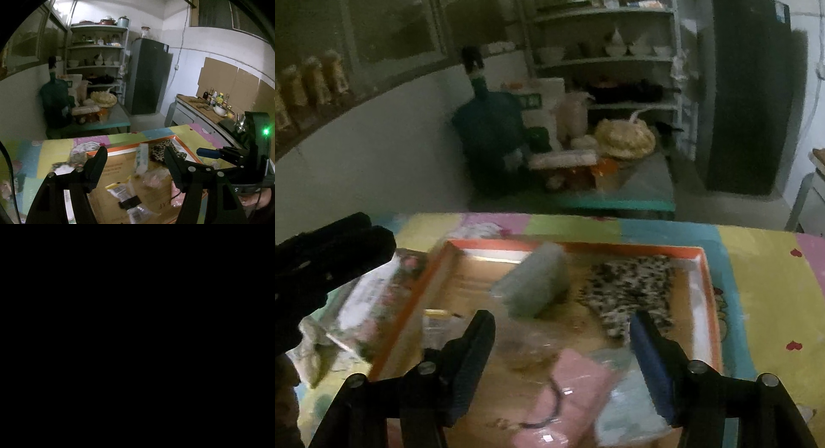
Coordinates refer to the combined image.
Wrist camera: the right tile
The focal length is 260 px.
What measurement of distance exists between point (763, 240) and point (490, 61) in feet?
4.492

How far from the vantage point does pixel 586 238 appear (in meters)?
0.324

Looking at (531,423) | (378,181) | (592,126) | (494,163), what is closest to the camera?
(531,423)

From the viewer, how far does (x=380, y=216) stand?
0.507m

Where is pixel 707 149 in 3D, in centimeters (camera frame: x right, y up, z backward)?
(108.6, 54.5, -153.5)

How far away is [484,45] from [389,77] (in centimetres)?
69.4

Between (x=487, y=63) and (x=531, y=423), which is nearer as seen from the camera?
(x=531, y=423)

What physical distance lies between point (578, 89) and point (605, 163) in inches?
44.53

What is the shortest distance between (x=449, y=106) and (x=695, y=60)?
1.685m

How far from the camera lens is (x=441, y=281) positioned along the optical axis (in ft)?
0.987

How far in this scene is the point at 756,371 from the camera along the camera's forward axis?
0.144 meters

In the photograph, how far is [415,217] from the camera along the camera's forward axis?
459 mm

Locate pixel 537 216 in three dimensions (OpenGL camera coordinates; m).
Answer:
(-0.019, 0.011, -0.383)

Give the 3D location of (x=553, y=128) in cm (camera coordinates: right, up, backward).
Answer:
(1.4, 47.1, -124.4)

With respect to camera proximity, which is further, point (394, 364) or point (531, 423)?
point (394, 364)

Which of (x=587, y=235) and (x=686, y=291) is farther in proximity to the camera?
(x=587, y=235)

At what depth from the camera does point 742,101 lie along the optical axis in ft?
3.880

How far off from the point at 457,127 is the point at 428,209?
13.53 inches

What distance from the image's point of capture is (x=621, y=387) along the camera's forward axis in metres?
0.149

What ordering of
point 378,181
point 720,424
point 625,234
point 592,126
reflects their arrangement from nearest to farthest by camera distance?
point 720,424, point 625,234, point 378,181, point 592,126

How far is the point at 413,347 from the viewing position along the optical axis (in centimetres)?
23.1

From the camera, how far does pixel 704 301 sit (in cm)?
19.8

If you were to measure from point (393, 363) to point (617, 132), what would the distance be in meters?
1.117
